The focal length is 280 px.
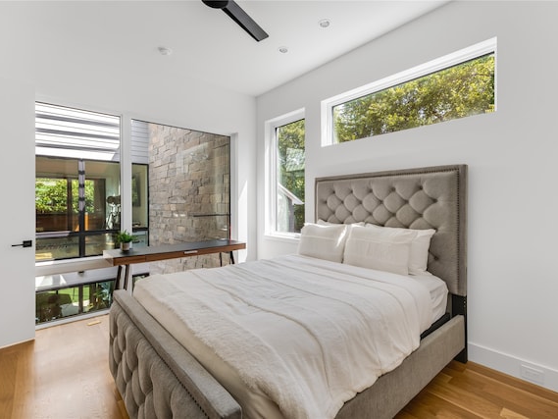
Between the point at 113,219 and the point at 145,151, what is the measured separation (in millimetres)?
882

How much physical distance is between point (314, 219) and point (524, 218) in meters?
1.94

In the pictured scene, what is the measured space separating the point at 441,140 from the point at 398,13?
3.77 feet

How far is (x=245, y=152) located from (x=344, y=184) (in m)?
1.82

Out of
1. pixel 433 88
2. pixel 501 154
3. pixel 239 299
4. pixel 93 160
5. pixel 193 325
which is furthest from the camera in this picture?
pixel 93 160

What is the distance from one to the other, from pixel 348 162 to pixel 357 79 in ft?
2.81

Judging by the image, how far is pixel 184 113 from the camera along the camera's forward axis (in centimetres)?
362

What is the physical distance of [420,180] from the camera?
237 centimetres

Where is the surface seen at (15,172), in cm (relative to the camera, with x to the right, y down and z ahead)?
(-227, -32, 250)

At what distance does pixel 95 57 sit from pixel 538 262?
4214 mm

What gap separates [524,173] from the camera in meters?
1.89

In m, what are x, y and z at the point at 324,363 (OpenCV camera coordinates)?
(0.19, 0.63, 1.15)

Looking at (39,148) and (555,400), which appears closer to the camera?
(555,400)

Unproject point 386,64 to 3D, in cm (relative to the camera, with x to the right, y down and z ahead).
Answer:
(104, -139, 268)

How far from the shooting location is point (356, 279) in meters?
1.98

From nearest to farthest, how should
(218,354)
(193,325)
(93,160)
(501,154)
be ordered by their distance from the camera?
(218,354)
(193,325)
(501,154)
(93,160)

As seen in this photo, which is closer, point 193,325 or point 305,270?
point 193,325

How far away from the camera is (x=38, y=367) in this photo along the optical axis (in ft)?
7.03

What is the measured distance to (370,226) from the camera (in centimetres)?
263

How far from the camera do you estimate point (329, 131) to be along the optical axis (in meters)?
3.39

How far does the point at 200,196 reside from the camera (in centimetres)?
396

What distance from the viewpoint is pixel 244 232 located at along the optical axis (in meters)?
4.21

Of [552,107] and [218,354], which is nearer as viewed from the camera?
[218,354]
